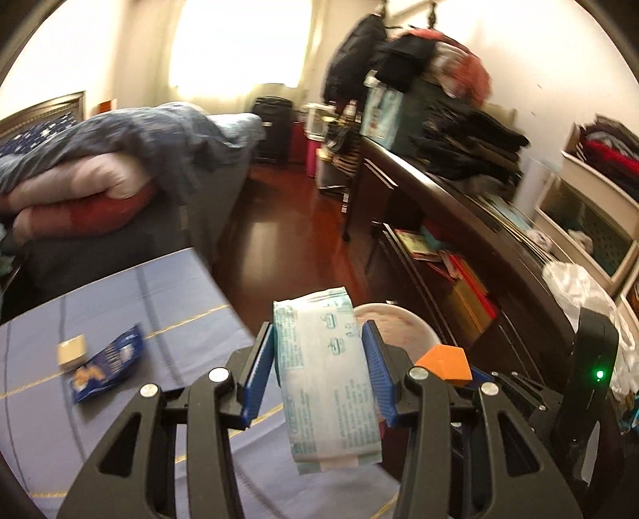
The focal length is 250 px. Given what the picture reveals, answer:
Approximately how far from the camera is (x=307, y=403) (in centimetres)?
9.5

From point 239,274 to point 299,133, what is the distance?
1912 millimetres

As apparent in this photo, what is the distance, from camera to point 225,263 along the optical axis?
1.132 m

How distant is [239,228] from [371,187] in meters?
0.799

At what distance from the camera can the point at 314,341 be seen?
4.38 inches

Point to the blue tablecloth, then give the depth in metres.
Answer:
(168, 304), 0.293 metres

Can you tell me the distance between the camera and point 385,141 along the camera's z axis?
0.884 m

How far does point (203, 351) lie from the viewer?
25.4 cm

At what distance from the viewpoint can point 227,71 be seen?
196.7 centimetres

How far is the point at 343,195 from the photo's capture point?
1.956 m

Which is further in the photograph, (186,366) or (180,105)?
(180,105)

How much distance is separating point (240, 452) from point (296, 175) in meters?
2.385

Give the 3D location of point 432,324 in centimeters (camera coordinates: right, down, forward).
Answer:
(30.6, 16.3, 61.0)

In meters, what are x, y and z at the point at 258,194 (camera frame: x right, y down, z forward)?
(-0.485, -0.556, 1.816)

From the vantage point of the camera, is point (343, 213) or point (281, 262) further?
point (343, 213)

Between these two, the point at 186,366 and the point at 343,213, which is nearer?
the point at 186,366

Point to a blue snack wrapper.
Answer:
(106, 365)

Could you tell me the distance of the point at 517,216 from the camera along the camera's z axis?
512 mm

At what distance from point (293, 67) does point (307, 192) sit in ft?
5.352
